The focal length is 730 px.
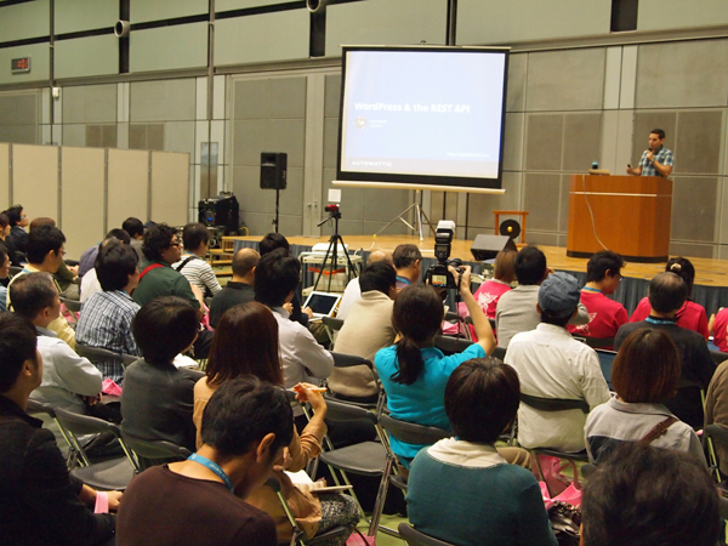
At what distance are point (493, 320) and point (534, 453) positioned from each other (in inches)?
58.2

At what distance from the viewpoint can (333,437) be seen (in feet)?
10.9

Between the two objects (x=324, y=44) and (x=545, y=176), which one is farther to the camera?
(x=324, y=44)

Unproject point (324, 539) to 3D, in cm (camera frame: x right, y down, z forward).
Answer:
(-12, 83, 226)

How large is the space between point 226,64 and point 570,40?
6.41m

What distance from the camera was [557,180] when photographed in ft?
32.3

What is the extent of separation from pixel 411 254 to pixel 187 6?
10820mm

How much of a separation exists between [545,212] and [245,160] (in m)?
5.79

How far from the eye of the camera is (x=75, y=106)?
50.8 feet

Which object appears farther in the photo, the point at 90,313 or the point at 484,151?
the point at 484,151

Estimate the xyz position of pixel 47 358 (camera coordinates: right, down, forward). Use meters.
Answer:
(-1.25, 0.34, 2.88)

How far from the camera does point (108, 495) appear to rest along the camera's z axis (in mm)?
2180

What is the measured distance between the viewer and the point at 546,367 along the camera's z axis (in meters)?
2.91

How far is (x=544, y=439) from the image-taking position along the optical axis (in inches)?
115

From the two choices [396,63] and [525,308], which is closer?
[525,308]

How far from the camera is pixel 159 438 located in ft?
8.19

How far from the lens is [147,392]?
2.50 meters

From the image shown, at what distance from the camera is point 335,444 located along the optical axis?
3.34 meters

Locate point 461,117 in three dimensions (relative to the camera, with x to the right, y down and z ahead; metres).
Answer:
(1.22, -1.94, 9.08)

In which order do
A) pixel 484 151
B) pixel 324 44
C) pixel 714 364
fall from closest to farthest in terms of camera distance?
1. pixel 714 364
2. pixel 484 151
3. pixel 324 44

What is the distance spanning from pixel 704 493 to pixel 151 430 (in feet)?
6.28

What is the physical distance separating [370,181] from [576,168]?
2.75 meters

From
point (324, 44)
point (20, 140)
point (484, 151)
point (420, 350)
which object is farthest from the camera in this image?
point (20, 140)
